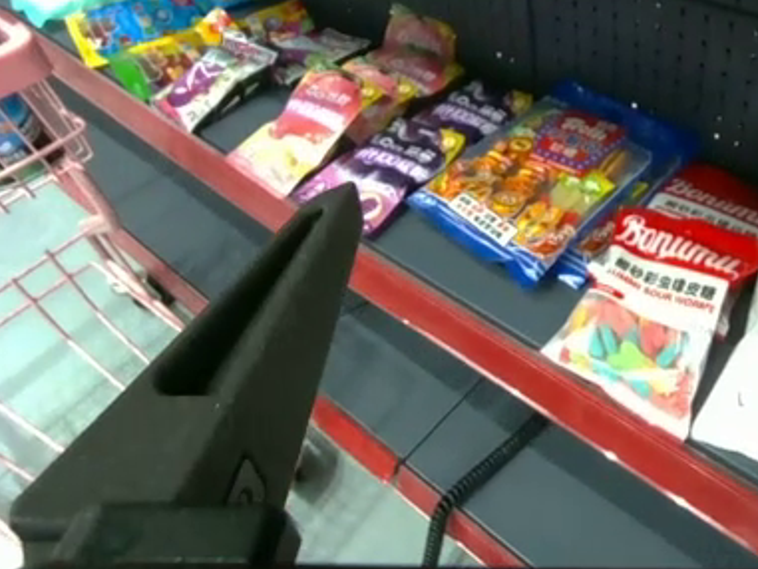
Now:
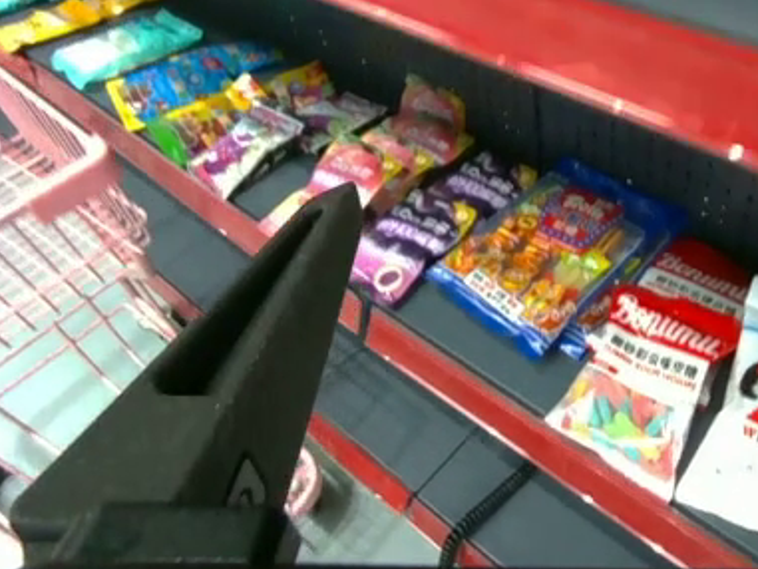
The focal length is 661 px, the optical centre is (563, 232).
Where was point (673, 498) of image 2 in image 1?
[689, 436]
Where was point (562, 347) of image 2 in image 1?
[560, 276]
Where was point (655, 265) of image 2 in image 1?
[664, 190]
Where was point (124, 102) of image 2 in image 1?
[84, 38]
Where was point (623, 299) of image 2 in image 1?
[629, 220]
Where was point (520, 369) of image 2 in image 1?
[512, 298]
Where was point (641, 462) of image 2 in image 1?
[651, 396]
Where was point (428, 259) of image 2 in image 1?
[411, 186]
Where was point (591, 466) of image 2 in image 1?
[594, 401]
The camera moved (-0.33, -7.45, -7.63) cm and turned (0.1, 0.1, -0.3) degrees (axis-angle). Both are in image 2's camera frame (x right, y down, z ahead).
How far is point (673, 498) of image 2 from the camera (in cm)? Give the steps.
Match in image 1: (689, 436)
Lens distortion: small
With the camera's turn undone = (689, 436) rotated by (-0.1, -0.1, 0.3) degrees = (687, 438)
Shift in y = 438 - 498 = -60 px
Pixels from centre = 438 - 232 = 206 px
Depth = (focal length * move down - pixels from centre * move ahead) / shift = (661 * (-7.45) - 206 * (-7.63)) / (-60) = (-4924.45 - (-1571.78)) / (-60) = -3352.67 / (-60) = 55.9 cm
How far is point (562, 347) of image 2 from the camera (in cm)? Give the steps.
Match in image 1: (560, 276)
Lens distortion: small
With the camera's turn undone = (560, 276) rotated by (-0.1, -0.1, 0.3) degrees = (559, 277)
Shift in y = 277 - 347 = -70 px
Pixels from centre = 277 - 232 = 45 px
Depth = (focal length * move down - pixels from centre * move ahead) / shift = (661 * (-7.45) - 45 * (-7.63)) / (-70) = (-4924.45 - (-343.35)) / (-70) = -4581.1 / (-70) = 65.4 cm
